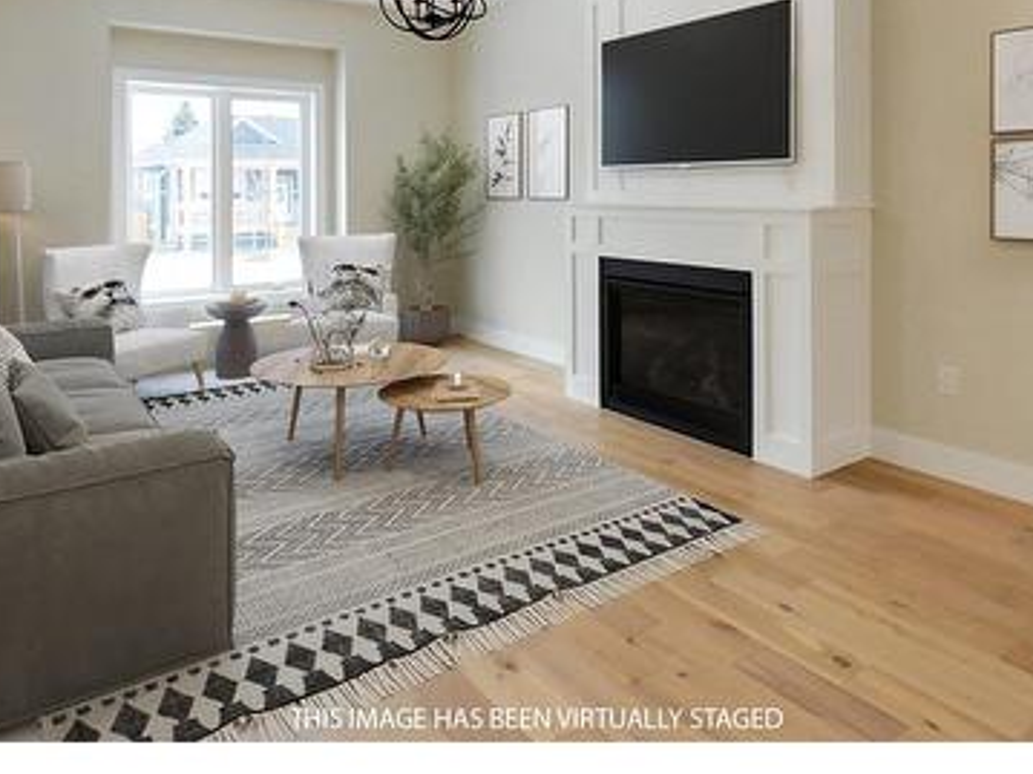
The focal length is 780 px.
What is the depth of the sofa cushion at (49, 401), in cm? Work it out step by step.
Opposite edges: (27, 361), (57, 451)
Actual size ≈ 26.1 cm
Size in the image = sqrt((57 - 27)^2 + (451 - 361)^2) = 95 px
Depth = focal length * actual size / size in the image = 780 * 26.1 / 95 = 214.3 cm
